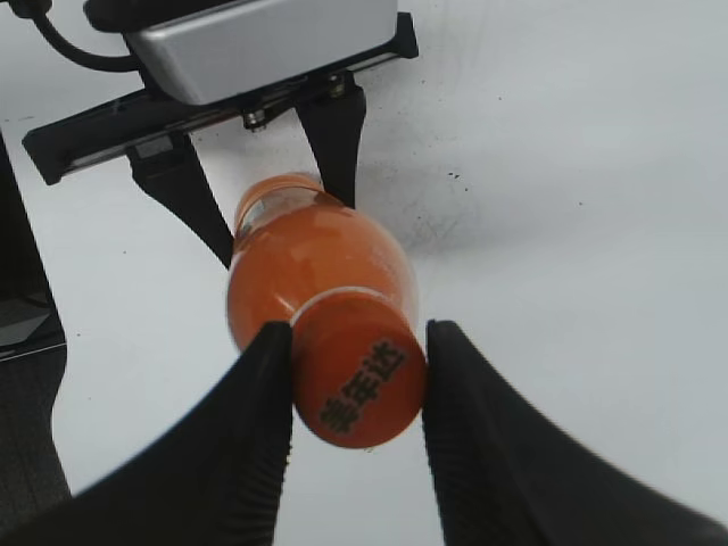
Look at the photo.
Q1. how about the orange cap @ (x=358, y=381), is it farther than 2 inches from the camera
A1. Yes.

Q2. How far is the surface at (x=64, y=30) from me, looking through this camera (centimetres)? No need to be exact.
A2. 31 centimetres.

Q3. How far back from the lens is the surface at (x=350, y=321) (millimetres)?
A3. 107 millimetres.

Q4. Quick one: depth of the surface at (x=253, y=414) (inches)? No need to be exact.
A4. 3 inches.

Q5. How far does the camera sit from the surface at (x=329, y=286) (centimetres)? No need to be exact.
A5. 14 centimetres.

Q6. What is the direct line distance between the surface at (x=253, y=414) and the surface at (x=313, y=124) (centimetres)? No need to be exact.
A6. 18 centimetres.

